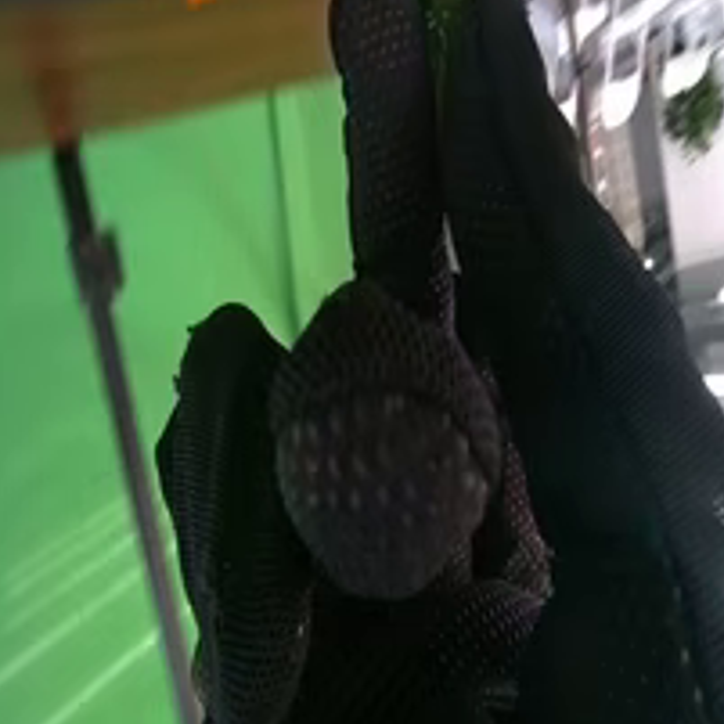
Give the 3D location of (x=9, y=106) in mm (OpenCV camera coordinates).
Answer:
(-237, -97, 275)

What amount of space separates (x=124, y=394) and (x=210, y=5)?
0.201 metres

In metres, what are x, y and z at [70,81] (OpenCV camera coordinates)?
(-0.199, -0.108, 0.279)

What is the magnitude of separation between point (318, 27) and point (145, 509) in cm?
28.4

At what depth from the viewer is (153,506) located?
0.364 metres

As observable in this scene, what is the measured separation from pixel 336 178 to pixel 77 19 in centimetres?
118.4

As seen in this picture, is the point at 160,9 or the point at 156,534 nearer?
the point at 160,9

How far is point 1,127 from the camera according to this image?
0.953 ft

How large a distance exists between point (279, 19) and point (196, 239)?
0.906m

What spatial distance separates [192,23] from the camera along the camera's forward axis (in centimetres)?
28.5

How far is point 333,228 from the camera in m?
1.372

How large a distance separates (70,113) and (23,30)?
81 mm

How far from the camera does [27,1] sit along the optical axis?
0.218m

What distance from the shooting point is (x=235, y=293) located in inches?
47.32

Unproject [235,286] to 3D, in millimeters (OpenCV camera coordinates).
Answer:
(-369, -126, 1202)

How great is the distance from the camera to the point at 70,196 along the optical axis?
338 mm

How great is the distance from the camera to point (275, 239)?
1288 millimetres

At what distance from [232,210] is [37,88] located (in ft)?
3.151

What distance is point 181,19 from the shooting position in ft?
0.914

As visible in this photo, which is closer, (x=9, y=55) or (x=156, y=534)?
(x=9, y=55)
